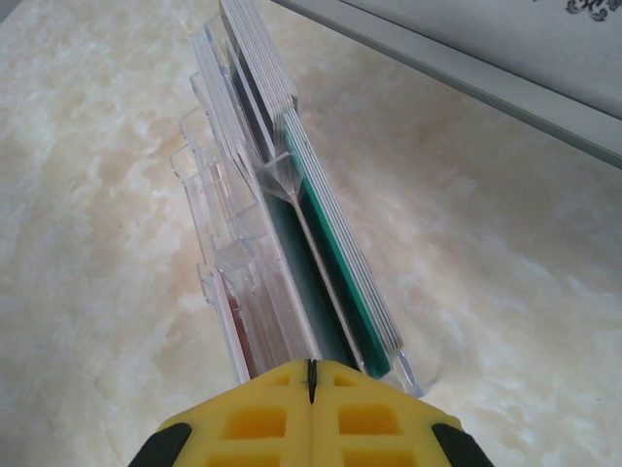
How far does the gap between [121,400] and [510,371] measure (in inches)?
9.42

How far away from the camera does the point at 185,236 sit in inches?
11.04

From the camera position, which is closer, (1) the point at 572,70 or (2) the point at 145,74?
(1) the point at 572,70

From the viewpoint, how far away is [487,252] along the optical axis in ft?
0.684

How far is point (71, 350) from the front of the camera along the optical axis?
0.925 feet

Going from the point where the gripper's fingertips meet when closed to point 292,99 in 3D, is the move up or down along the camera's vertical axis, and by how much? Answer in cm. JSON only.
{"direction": "up", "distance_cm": 8.4}

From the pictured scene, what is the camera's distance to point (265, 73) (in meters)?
0.143

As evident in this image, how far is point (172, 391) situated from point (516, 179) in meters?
0.246

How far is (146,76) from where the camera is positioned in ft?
1.170

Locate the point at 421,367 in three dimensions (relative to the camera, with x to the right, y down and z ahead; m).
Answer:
(0.058, 0.068, 0.201)

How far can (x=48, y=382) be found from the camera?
0.918 feet

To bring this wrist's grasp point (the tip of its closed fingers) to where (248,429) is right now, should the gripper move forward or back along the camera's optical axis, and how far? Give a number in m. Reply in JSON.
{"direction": "back", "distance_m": 0.022}

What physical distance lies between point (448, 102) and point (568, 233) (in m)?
0.107

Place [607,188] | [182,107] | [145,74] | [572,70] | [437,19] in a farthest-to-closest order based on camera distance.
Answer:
[145,74] → [182,107] → [437,19] → [572,70] → [607,188]

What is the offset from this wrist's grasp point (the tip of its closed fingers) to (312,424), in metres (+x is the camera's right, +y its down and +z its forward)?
(0.000, -0.005, -0.031)

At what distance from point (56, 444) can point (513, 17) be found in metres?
0.402

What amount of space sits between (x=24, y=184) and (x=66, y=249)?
0.349 ft

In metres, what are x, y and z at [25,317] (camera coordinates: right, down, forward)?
(-0.233, 0.065, 0.308)

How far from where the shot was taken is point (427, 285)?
21.4 centimetres

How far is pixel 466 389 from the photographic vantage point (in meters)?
0.191

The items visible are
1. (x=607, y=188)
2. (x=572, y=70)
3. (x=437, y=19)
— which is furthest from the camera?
(x=437, y=19)

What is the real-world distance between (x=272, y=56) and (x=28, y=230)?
0.317 meters

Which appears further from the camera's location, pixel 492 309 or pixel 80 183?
pixel 80 183

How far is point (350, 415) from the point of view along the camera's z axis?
7.0cm

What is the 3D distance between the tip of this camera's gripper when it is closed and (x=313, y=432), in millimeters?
33

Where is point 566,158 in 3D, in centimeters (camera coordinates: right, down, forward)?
(14.2, -4.4, 21.0)

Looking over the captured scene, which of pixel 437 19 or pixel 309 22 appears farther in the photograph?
pixel 309 22
